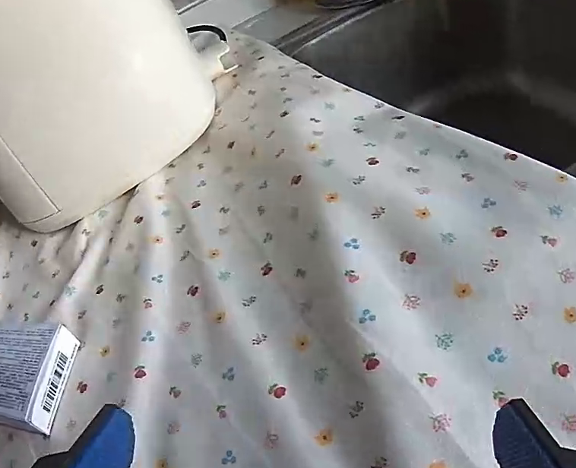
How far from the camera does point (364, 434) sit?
169 millimetres

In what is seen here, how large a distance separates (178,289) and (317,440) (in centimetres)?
12.7

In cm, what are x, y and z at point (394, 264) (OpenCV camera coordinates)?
(5.0, 1.4, 21.4)

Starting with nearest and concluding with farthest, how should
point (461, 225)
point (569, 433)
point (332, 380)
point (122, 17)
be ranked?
point (569, 433) < point (332, 380) < point (461, 225) < point (122, 17)

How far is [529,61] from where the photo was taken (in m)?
0.47

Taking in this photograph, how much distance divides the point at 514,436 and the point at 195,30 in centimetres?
48.4

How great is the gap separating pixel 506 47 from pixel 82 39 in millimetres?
453

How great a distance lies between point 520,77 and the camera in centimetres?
48.7

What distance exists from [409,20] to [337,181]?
333 millimetres

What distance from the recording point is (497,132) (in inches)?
19.08

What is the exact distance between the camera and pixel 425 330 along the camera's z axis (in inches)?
7.46

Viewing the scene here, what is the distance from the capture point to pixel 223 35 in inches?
16.92

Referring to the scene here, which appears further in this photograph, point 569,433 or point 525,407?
point 569,433

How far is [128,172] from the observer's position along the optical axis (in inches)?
13.21

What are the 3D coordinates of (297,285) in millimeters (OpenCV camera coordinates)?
(5, 25, 231)

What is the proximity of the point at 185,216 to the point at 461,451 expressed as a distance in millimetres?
224

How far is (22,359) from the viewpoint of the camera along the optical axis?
0.780ft

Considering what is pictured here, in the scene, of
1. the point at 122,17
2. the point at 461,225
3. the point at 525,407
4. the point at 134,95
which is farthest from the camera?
the point at 134,95

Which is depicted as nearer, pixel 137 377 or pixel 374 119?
pixel 137 377

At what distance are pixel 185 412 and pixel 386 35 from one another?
0.44 meters

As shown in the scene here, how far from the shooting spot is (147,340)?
0.793 feet

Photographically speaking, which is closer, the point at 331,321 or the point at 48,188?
the point at 331,321

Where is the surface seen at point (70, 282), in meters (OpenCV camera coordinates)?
(-0.152, 0.031, 0.300)
